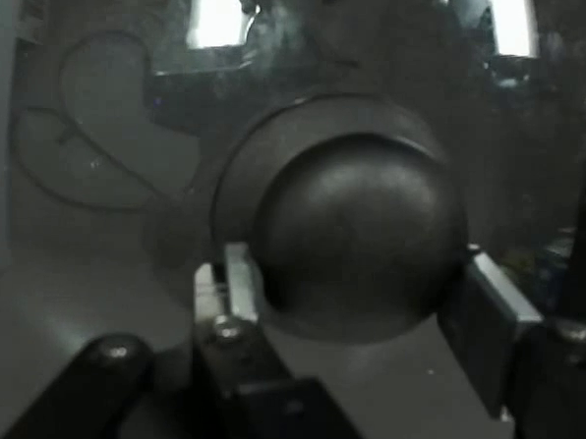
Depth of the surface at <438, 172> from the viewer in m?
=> 0.169 m
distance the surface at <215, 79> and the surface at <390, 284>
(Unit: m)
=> 0.076 m
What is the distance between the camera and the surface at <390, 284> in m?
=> 0.164 m
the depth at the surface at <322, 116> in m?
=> 0.176 m
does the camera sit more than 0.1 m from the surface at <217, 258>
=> yes
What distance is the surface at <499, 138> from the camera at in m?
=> 0.218 m
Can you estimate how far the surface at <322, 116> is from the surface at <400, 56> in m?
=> 0.043 m
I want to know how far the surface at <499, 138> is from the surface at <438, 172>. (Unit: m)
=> 0.058 m
